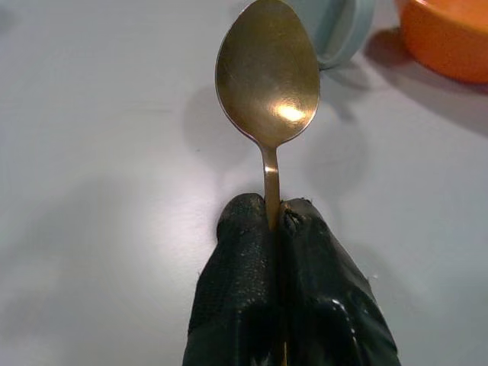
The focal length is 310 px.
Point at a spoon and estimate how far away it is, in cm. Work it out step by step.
Location: (267, 85)
Endpoints: (235, 127), (319, 93)
Apparent span = √((319 - 235)² + (127 - 93)²) = 91 px
Physical span ≈ 3.5 cm
Distance from the camera = focal length × physical span / apparent span = 310 × 3.5 / 91 = 11.9 cm
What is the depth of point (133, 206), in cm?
16.6
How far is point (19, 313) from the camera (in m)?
0.131
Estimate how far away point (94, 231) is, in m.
0.155
